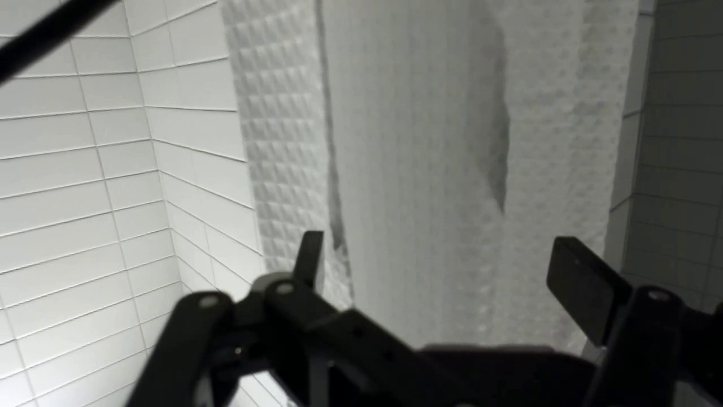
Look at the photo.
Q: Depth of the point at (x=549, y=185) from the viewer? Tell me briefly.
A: Depth: 0.223 metres.
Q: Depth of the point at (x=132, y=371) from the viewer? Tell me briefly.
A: Depth: 1.046 metres.
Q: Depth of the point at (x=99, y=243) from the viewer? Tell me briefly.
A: Depth: 0.951 metres.
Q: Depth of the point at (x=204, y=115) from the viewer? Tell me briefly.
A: Depth: 0.723 metres.
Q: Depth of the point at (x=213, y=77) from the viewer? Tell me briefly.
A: Depth: 0.662 metres.
